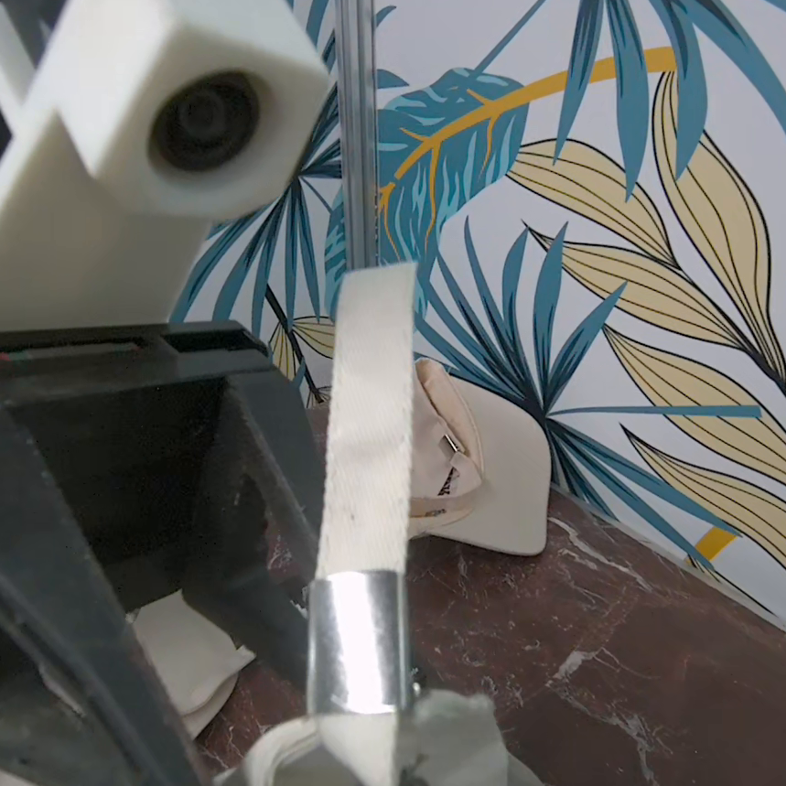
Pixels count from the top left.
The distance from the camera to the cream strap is 4.2 in.
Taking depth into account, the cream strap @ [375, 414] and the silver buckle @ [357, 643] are 1.4 in apart.
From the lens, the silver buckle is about 3.7 in away.
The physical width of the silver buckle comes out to 0.6 in.
